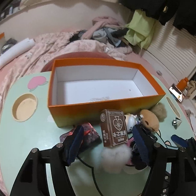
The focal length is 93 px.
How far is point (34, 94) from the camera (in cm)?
17.5
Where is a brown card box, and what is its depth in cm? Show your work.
Position in the image: (114, 128)
Opposite edges: (111, 109), (116, 146)
Apparent size = √((116 − 111)² + (146 − 109)²) = 37 px
Real size ≈ 5.6 cm
Depth = focal length × real size / apparent size = 93 × 5.6 / 37 = 14.1 cm
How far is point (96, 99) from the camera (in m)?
0.21
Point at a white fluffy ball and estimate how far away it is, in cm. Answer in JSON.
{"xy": [116, 156], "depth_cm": 12.0}
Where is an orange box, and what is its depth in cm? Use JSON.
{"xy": [93, 111], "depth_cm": 14.2}
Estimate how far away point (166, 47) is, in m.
0.68
